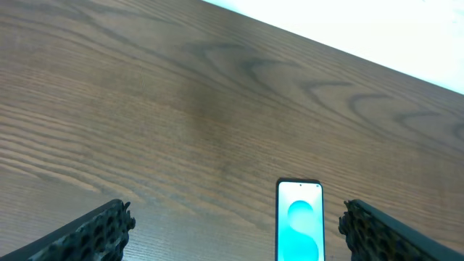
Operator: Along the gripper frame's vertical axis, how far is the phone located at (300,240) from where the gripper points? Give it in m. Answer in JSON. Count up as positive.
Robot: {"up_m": -0.225}
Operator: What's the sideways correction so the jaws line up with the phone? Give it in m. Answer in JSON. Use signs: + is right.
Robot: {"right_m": 0.100}
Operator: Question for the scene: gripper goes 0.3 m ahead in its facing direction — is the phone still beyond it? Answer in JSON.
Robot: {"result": false}
